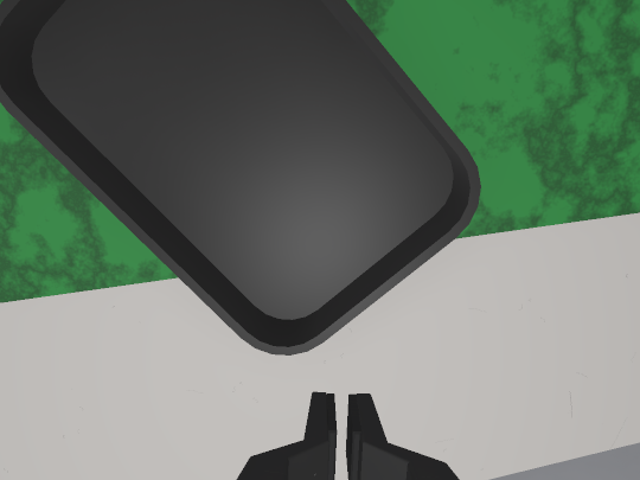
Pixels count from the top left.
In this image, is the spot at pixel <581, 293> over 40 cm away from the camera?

no

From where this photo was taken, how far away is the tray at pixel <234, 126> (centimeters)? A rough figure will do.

26 cm

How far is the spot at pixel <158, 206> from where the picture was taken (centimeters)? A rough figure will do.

27 cm

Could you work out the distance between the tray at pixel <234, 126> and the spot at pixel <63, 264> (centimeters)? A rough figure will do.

13 cm

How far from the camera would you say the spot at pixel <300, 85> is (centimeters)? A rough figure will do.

25 cm

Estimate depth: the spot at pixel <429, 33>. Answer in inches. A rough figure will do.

10 in

